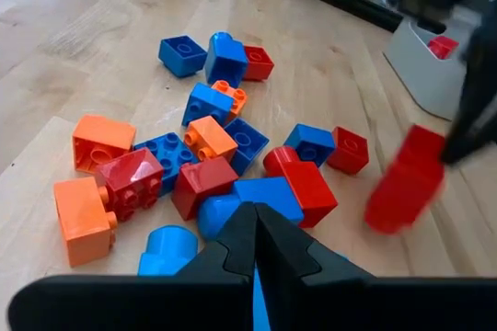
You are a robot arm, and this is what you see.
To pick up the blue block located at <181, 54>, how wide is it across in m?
0.039 m
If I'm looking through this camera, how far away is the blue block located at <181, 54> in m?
0.268 m
